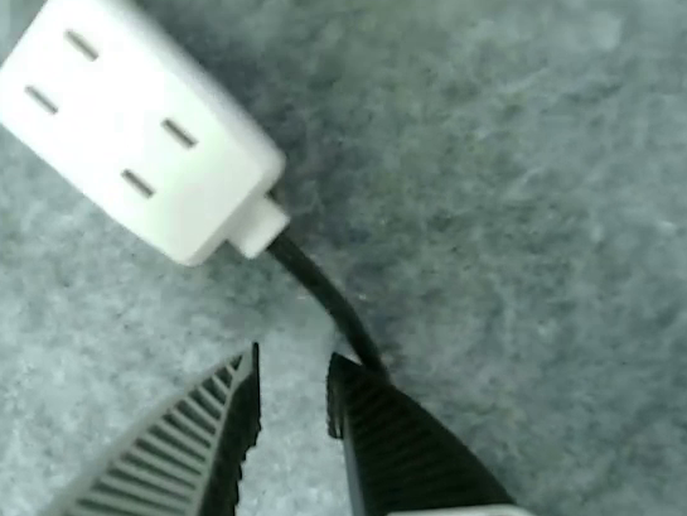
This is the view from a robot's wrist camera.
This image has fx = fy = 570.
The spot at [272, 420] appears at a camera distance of 4.9 in.
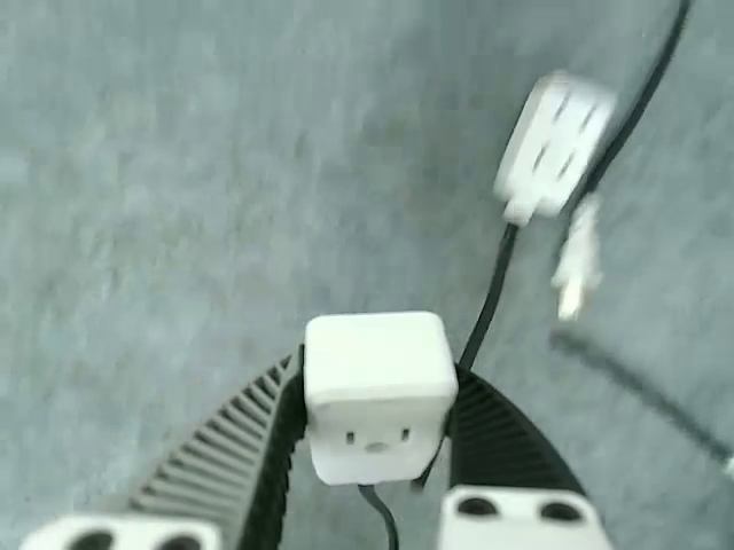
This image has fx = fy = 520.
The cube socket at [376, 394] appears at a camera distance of 4.2 in.
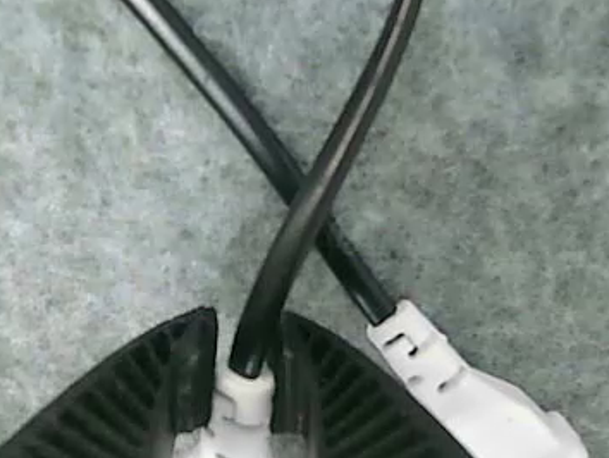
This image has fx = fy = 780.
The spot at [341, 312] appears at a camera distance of 5.5 in.
